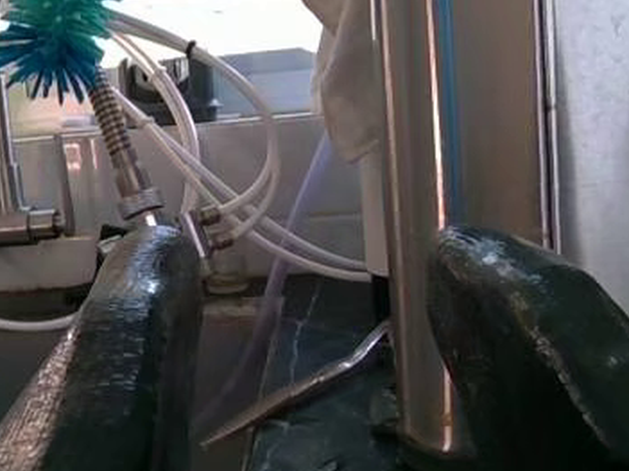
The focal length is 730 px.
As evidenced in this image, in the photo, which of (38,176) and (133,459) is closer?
(133,459)

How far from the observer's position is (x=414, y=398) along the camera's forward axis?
281mm

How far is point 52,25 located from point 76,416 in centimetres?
35.2

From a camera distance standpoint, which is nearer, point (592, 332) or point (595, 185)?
point (592, 332)

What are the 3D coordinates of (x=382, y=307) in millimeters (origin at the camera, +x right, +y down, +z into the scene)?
(41, 44, 459)

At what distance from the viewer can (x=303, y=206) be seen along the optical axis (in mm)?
540

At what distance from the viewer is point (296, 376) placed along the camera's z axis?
0.39 m

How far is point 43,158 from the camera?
552 millimetres

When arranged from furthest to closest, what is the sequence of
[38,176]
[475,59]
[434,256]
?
1. [38,176]
2. [475,59]
3. [434,256]

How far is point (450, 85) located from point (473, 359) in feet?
0.58

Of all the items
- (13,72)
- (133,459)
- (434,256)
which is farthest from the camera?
(13,72)

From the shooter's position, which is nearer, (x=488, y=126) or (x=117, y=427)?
(x=117, y=427)

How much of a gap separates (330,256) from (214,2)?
25.1cm

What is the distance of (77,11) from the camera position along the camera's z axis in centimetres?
37.0

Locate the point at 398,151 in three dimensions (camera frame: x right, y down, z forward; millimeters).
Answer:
(31, -32, 271)

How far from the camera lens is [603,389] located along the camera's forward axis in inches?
2.57

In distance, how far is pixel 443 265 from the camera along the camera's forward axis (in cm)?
9.7

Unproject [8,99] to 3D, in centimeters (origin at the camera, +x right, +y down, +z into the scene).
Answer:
(-23.7, -10.6, 52.9)

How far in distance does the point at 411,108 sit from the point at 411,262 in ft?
0.19

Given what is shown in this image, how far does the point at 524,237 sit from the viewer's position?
0.26 m

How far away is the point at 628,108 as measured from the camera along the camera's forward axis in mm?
243

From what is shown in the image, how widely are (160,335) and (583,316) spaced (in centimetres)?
4.1
